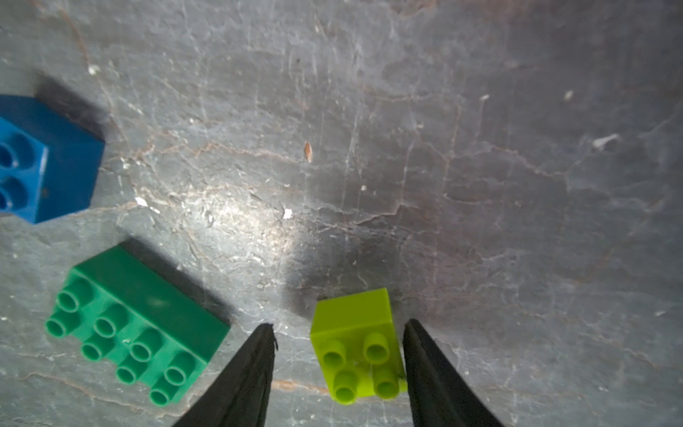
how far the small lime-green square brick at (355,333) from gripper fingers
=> ~1.5 cm
